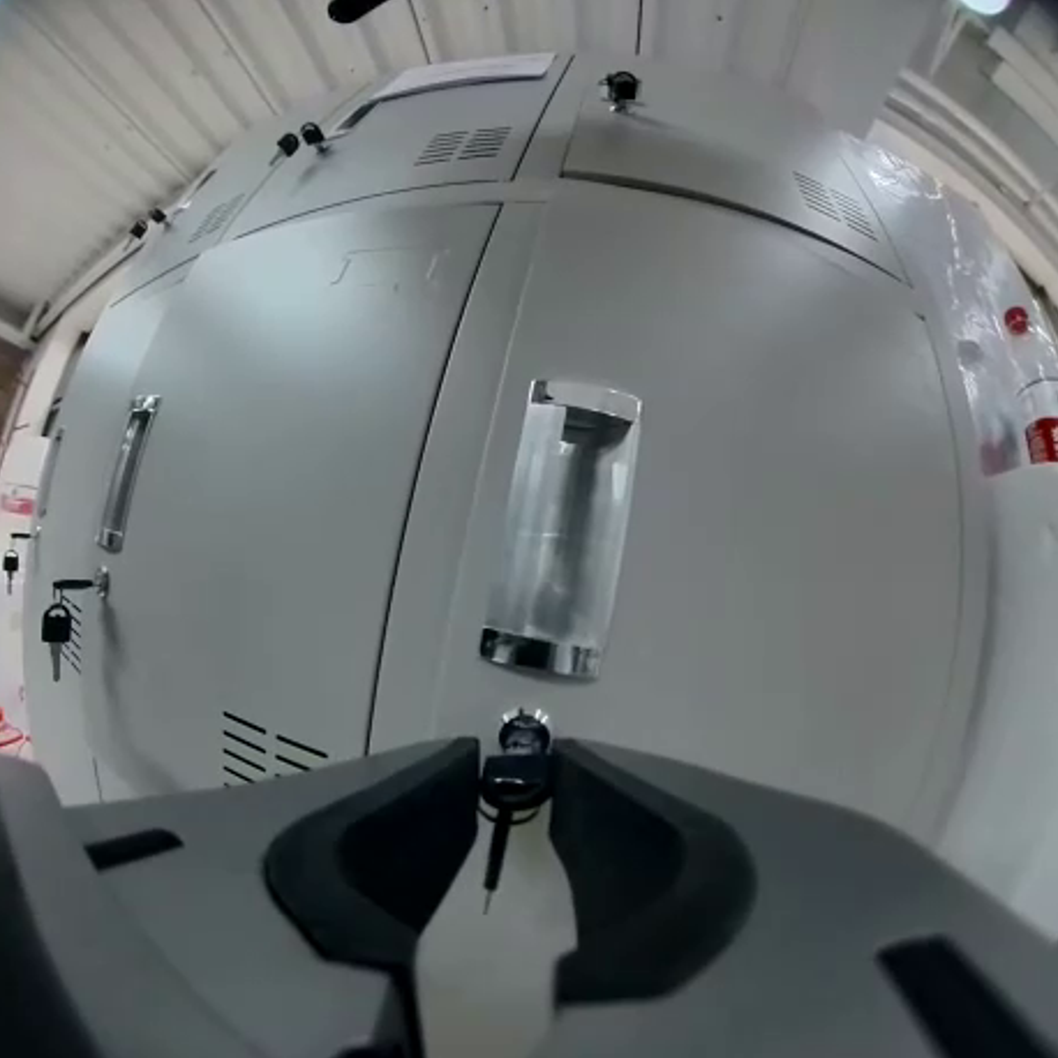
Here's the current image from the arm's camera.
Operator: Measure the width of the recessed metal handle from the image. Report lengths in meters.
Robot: 0.046 metres.
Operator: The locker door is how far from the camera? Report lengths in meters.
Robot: 0.122 metres.
